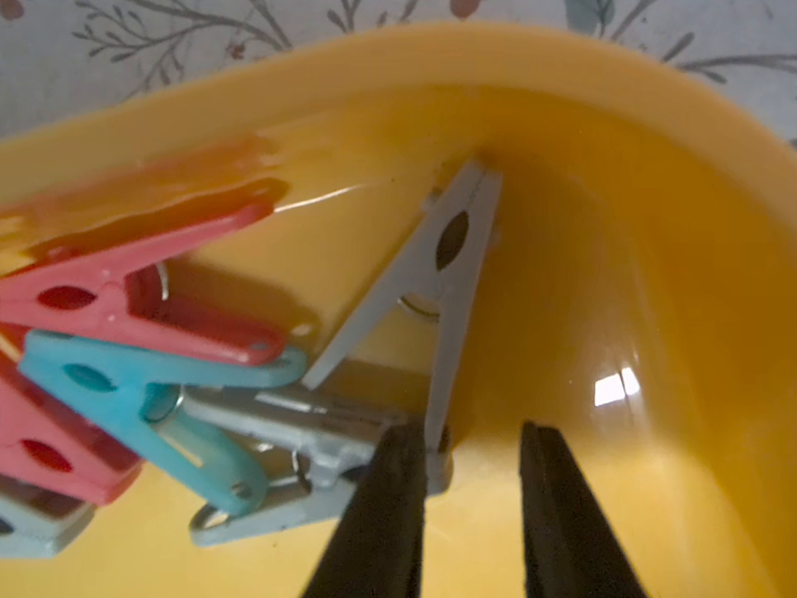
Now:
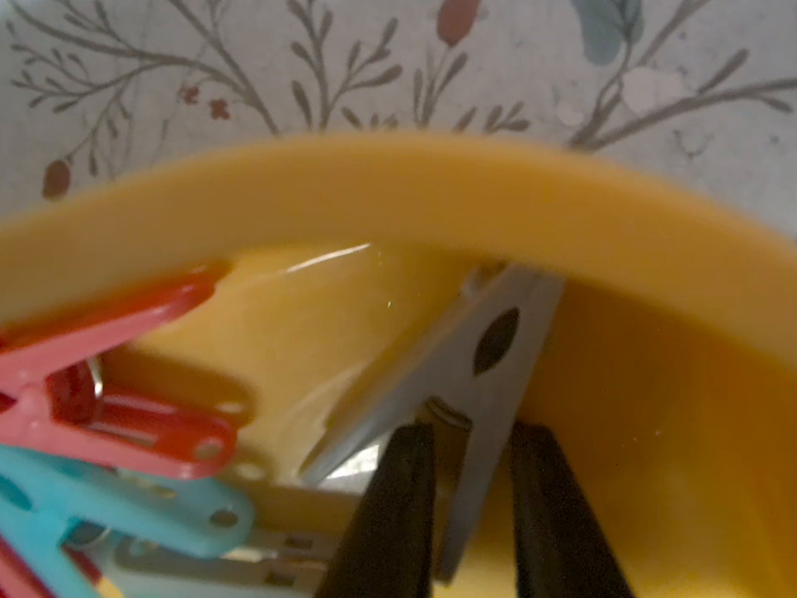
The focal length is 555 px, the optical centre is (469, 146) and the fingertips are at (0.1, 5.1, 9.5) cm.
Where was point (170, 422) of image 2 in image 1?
[227, 321]
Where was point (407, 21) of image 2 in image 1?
out of view
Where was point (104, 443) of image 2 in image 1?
[174, 332]
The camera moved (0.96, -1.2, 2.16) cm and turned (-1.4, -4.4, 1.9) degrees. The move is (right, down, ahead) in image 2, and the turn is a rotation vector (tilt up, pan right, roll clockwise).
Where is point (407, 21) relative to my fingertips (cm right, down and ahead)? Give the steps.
Match in image 1: out of view, so can't triangulate
Depth by eye ~ 9.7 cm
Right of the camera ~ -1.1 cm
Down from the camera ~ -2.0 cm
Offset = (right, down, depth) - fingertips = (-1.1, -2.0, 9.7) - (0.1, 5.1, 9.5) = (-1.2, -7.1, 0.2) cm
Between the fingers? no
